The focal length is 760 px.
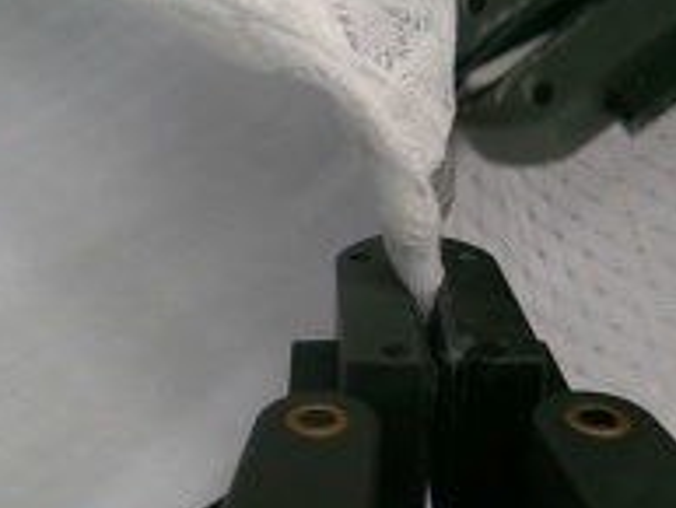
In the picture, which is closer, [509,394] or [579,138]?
[509,394]

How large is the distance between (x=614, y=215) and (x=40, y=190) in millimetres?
113

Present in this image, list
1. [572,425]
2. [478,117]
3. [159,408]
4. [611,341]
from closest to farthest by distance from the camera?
[572,425]
[478,117]
[159,408]
[611,341]

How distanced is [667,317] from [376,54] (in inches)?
4.15

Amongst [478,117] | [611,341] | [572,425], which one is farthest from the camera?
[611,341]

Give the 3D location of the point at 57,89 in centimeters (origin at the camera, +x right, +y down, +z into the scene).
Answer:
(-4.6, -2.7, 12.5)

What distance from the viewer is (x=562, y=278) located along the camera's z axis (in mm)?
152

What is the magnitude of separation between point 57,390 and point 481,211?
82mm

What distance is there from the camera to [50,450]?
4.32 inches

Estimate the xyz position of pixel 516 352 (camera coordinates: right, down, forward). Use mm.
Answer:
(18, 10, 78)

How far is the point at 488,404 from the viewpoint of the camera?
77 millimetres

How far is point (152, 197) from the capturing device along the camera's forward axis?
12.6cm

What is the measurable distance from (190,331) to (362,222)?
3.7cm

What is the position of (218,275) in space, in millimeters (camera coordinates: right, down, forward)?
(-20, 4, 127)

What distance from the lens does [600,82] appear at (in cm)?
9.6

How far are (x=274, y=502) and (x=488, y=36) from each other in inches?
2.56

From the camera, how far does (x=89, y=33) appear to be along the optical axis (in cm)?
13.0

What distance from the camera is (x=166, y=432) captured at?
11.6cm

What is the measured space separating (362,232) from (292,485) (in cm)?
7.9

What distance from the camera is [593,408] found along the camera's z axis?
7.2 centimetres

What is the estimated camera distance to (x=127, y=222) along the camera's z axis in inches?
4.86

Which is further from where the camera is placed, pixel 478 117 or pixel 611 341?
pixel 611 341
